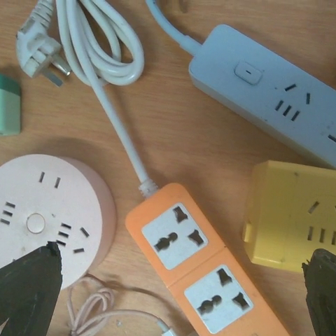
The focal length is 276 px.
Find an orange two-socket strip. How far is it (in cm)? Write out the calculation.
Position in the image: (201, 270)
Edge pixels: (174, 298), (234, 256)
Size in pixels = sqrt((234 - 174)^2 + (298 - 256)^2) = 73 px
True size: about 4.8 cm
Distance from the camera = focal length * true size / size in pixels = 276 * 4.8 / 73 = 18.1 cm
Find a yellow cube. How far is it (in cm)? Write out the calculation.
Position in the image: (309, 213)
Edge pixels: (299, 272), (317, 168)
Size in pixels = sqrt((317 - 299)^2 + (272 - 168)^2) = 106 px
True size: about 5.7 cm
Distance from the camera = focal length * true size / size in pixels = 276 * 5.7 / 106 = 14.8 cm
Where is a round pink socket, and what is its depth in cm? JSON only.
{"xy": [36, 217], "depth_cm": 19.5}
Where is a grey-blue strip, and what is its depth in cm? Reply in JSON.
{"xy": [302, 108], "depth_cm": 18.2}
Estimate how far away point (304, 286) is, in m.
0.202
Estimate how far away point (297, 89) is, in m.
0.183
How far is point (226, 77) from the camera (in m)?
0.189
